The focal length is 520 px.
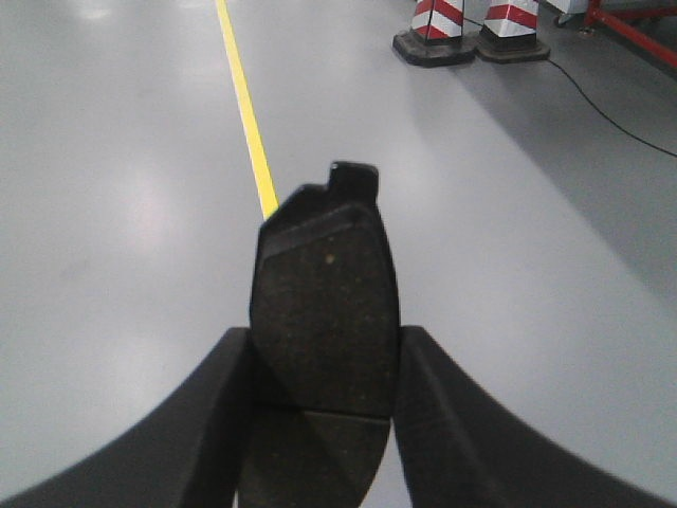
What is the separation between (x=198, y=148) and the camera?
201.2 centimetres

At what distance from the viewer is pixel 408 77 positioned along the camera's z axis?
8.208 ft

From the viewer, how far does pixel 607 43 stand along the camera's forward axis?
9.242ft

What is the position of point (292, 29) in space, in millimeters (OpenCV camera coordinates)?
(-177, -1143, 2958)

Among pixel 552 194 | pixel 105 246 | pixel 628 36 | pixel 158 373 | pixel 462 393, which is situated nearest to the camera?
pixel 462 393

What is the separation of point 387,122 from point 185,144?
828mm

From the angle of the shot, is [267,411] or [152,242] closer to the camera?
[267,411]

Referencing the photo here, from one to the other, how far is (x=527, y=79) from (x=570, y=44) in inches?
21.64

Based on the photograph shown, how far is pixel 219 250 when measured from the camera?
62.31 inches

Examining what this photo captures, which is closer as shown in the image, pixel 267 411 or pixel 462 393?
pixel 462 393

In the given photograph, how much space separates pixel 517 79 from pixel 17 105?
2272 mm

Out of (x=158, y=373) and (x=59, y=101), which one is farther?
(x=59, y=101)

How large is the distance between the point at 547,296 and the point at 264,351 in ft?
4.887

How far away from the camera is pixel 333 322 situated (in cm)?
12.5

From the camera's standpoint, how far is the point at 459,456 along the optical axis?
8.3cm

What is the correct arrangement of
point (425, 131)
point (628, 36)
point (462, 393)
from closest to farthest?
point (462, 393) → point (425, 131) → point (628, 36)

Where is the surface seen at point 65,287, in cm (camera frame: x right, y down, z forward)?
(-72.7, 15.7, 148.0)

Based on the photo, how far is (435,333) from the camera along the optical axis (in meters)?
1.362

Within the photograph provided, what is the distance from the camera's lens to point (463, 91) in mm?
2401

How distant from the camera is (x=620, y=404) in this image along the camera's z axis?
1216mm

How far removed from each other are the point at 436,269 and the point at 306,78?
4.357 feet

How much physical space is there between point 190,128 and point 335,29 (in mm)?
1266

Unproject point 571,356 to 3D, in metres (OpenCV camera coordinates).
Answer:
(0.622, 0.313, 1.316)
